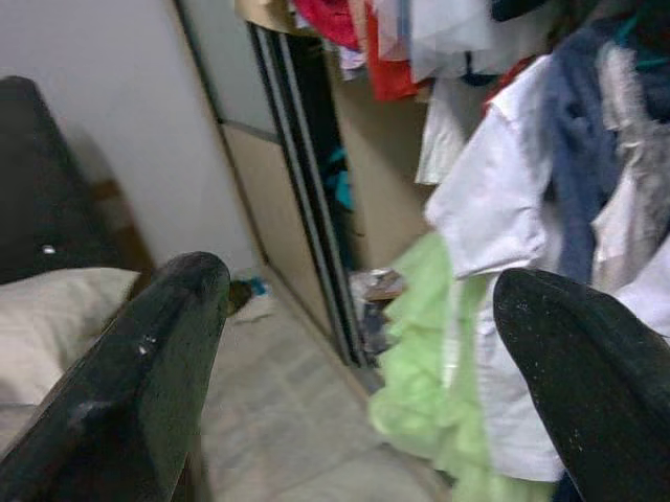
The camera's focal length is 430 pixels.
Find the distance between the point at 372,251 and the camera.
104.5 centimeters.
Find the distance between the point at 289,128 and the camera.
89.6 centimeters.
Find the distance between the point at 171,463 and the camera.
7.2 centimeters.
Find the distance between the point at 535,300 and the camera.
8.5 centimeters.
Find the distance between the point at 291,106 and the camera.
88.6 centimeters.
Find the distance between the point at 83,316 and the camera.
87.7 centimeters.
